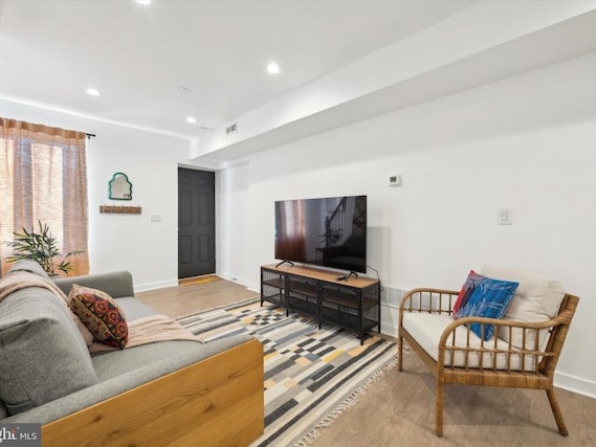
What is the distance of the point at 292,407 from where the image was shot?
5.70ft

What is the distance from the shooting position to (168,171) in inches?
187

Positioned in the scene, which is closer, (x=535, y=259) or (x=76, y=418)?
(x=76, y=418)

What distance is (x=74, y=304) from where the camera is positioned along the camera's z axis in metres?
1.50

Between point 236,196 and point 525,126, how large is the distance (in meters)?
4.19

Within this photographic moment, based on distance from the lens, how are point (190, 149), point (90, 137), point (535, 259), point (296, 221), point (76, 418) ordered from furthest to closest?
1. point (190, 149)
2. point (90, 137)
3. point (296, 221)
4. point (535, 259)
5. point (76, 418)

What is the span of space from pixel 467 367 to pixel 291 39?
255cm

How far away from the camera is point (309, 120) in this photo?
9.80 ft

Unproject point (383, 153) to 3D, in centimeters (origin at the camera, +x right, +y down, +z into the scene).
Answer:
(89, -72, 284)

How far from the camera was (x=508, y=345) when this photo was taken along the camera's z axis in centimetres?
152

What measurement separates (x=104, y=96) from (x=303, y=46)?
2486 millimetres

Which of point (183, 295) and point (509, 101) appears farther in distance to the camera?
point (183, 295)

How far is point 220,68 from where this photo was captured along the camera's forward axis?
262 cm

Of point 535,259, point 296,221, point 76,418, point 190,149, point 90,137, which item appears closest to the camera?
point 76,418

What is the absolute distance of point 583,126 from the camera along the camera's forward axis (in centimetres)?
183

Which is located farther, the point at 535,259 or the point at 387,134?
the point at 387,134

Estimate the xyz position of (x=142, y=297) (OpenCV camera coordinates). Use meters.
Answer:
(-2.26, 1.09, 4.11)

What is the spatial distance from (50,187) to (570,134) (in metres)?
5.33

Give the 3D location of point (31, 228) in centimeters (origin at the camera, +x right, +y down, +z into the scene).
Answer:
(-321, 6, 342)

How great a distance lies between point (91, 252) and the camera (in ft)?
13.1

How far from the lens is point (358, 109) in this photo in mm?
2689

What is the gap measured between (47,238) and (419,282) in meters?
4.09

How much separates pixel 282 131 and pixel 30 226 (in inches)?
128
